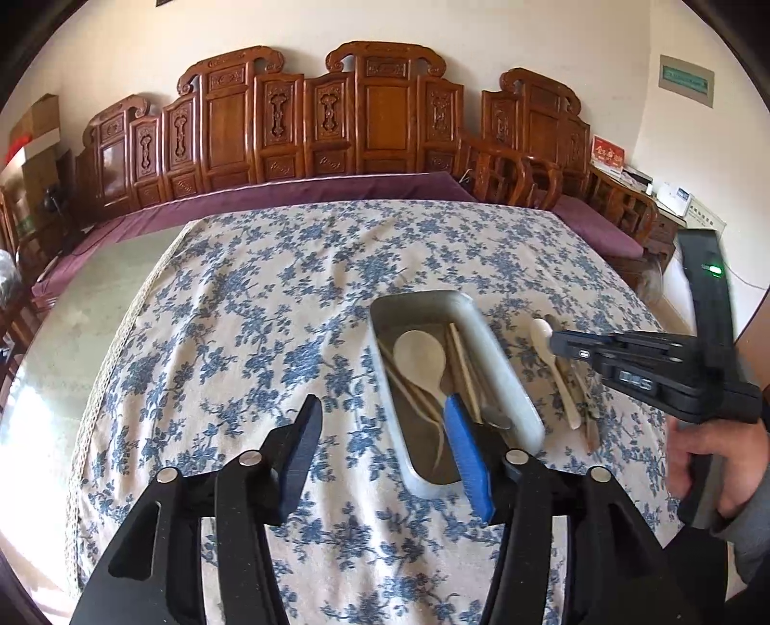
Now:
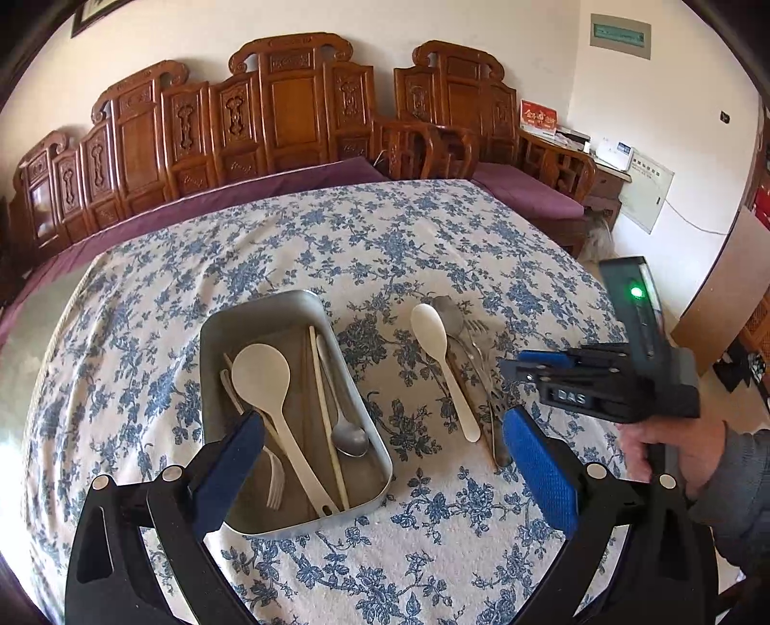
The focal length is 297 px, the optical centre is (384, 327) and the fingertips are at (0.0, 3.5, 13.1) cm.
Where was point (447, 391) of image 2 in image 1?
[556, 389]
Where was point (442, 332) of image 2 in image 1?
[552, 343]
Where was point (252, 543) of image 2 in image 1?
[406, 503]
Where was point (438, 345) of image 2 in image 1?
[550, 353]
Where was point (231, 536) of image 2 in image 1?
[389, 496]
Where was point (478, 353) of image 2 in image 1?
[575, 364]
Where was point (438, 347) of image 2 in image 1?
[549, 354]
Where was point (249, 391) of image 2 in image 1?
[409, 370]
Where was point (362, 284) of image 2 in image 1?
[484, 294]
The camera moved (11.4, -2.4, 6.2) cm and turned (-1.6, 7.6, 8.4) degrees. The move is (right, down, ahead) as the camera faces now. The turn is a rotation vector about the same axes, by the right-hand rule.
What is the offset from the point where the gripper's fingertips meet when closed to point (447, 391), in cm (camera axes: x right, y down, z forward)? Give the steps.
Same point in image 1: (556, 389)
Lens distortion: too large to triangulate
Estimated depth ≈ 27.6 cm
Right of the camera ≈ 6.1 cm
Down from the camera ≈ 6.1 cm
Offset = (right, down, depth) - fingertips = (6.1, 6.1, 27.6) - (0.0, 3.5, 13.1) = (6.1, 2.6, 14.5) cm
Would the fingertips close on that exact spot? no
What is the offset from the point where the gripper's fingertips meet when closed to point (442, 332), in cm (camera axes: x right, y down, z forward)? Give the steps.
Same point in image 1: (552, 343)
Lens distortion: too large to triangulate
Estimated depth ≈ 30.7 cm
Right of the camera = (x - centre x) × depth / focal length = (442 - 384) × 30.7 / 297 = 6.0 cm
Down from the camera = (y - centre y) × depth / focal length = (332 - 327) × 30.7 / 297 = 0.5 cm
Offset = (right, down, depth) - fingertips = (6.0, 0.5, 30.7) - (0.0, 3.5, 13.1) = (6.0, -3.0, 17.6) cm
Would the fingertips close on that exact spot? no
